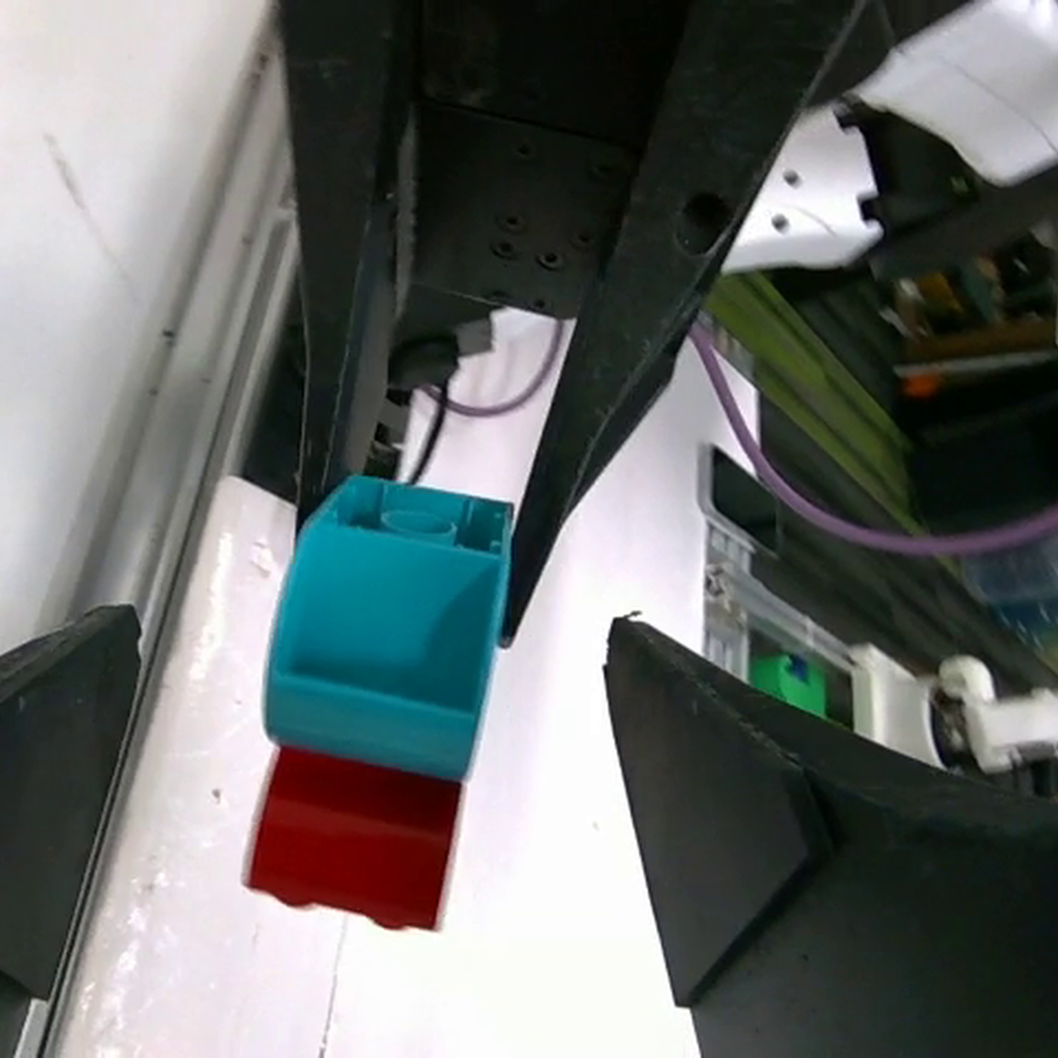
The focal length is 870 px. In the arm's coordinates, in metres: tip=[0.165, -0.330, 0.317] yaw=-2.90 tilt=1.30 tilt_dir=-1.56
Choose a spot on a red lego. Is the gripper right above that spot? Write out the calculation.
Red lego: at (355, 836)
Going straight down, the gripper lands at: (365, 633)
Error right in the image ≈ -0.003 m
Error up in the image ≈ -0.033 m
Image right, in the arm's axes = (cos(yaw), sin(yaw)) = (cos(-2.90), sin(-2.90)) = (-0.971, -0.239)
Image up, in the arm's axes = (-sin(yaw), cos(yaw)) = (0.239, -0.971)
Move = error right · image right + error up · image up = -0.003 · (-0.971, -0.239) + (-0.033) · (0.239, -0.971) = (-0.005, 0.033) m
Target = tip + move = (0.165, -0.330) + (-0.005, 0.033) = (0.160, -0.297) m
Length of the move = √((-0.005)² + 0.033²) = 0.033 m
Lined up (within 0.02 m)? 0.033 ≥ 0.02, so no
